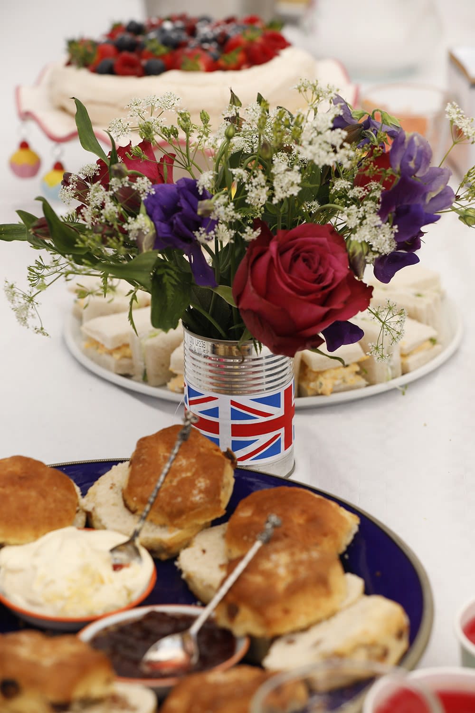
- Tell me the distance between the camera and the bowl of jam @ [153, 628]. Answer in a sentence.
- The distance from the camera to the bowl of jam @ [153, 628] comes out to 658mm.
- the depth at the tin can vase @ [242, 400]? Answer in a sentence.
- The range from the camera to the tin can vase @ [242, 400] is 812mm.
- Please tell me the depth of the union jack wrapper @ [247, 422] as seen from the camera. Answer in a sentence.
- Looking through the camera, the union jack wrapper @ [247, 422] is about 818mm away.
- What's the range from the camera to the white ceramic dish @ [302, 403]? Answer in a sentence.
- The camera depth at the white ceramic dish @ [302, 403] is 967mm.
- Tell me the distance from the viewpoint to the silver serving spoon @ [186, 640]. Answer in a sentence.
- The estimated depth of the silver serving spoon @ [186, 640] from the camera is 645mm.
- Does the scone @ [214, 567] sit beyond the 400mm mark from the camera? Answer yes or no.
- Yes.
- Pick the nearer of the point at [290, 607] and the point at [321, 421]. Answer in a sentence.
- Out of the point at [290, 607] and the point at [321, 421], closest to the camera is the point at [290, 607].
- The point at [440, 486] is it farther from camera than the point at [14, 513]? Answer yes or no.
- Yes.
